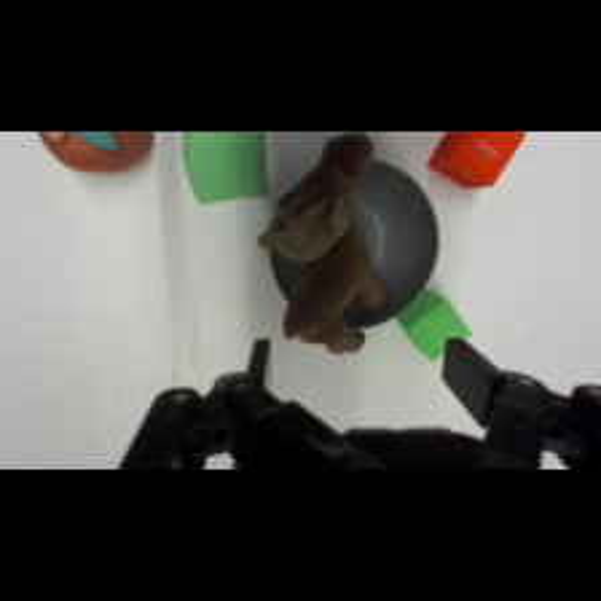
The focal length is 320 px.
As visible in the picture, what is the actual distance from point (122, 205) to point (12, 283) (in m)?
0.168

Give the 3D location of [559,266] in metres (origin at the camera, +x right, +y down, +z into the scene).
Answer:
(0.339, -0.050, 0.427)

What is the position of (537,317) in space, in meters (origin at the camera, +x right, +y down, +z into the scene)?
(0.325, 0.018, 0.447)

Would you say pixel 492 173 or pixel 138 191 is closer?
pixel 492 173

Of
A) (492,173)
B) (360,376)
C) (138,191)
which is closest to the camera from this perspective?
(492,173)

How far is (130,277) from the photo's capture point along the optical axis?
15.61 inches

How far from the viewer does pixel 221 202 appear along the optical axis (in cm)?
37.8

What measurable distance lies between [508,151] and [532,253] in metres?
0.157

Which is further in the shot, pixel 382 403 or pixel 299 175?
pixel 382 403

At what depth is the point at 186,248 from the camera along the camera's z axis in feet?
1.281

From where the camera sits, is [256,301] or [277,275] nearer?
[277,275]

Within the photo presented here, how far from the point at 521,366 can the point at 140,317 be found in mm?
530

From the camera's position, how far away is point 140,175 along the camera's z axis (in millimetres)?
364

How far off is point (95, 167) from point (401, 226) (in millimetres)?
324

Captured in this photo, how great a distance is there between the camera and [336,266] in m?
0.294

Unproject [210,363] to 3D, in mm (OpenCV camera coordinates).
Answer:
(-123, 80, 437)

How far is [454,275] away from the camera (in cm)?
42.1

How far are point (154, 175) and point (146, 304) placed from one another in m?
0.154

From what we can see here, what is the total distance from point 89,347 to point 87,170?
223 mm

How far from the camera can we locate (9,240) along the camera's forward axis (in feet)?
1.231

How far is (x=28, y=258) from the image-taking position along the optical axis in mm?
383

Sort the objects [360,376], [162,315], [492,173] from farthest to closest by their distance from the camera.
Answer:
[360,376], [162,315], [492,173]

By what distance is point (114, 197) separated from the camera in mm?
369
